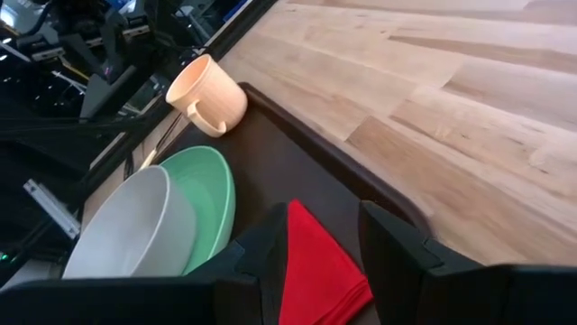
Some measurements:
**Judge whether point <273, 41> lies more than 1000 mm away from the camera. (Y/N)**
N

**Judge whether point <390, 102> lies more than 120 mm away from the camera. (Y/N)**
Y

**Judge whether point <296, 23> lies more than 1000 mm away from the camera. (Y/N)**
N

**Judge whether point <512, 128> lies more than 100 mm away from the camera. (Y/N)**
Y

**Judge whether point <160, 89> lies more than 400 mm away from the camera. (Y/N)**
Y

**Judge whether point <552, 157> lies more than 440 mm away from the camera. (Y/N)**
N

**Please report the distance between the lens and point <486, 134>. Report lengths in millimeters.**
218 mm

